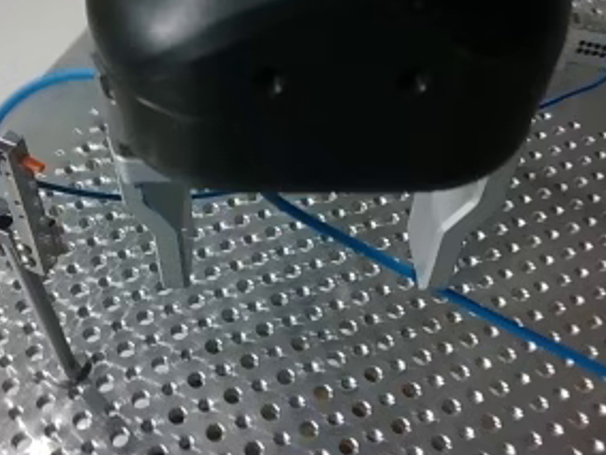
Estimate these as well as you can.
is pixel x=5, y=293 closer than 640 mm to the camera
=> yes
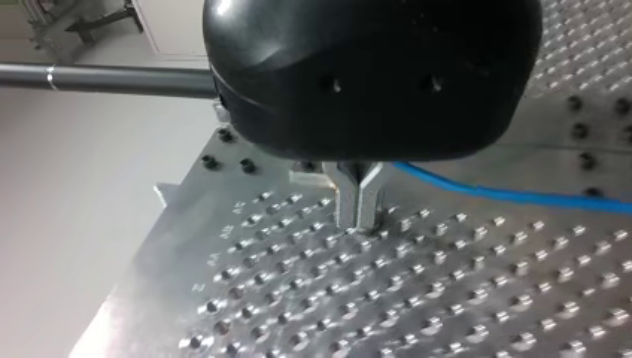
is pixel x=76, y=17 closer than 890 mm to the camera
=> no
